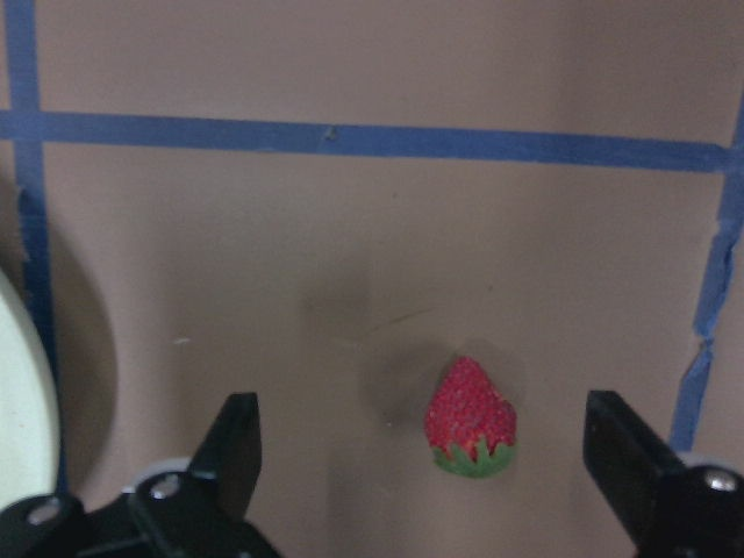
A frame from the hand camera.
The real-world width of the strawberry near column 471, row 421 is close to 3.1 centimetres.
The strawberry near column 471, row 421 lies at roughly 18.3 centimetres from the camera.
